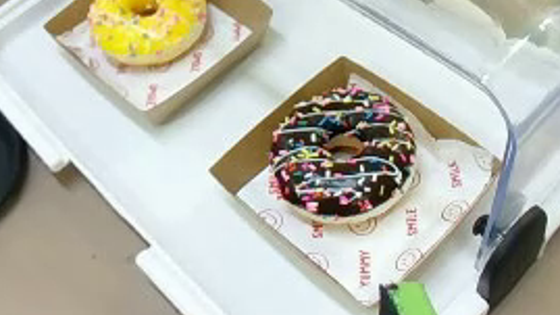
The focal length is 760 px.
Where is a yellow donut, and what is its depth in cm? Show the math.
Location: (150, 9)
Endpoints: (92, 27), (204, 4)
Span in the image = √((204 − 92)² + (27 − 4)²) = 114 px
Physical span ≈ 8.7 cm
Depth = focal length × physical span / span in the image = 760 × 8.7 / 114 = 58.0 cm
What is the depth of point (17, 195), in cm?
55.8
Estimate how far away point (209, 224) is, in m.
0.498
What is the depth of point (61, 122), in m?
0.575
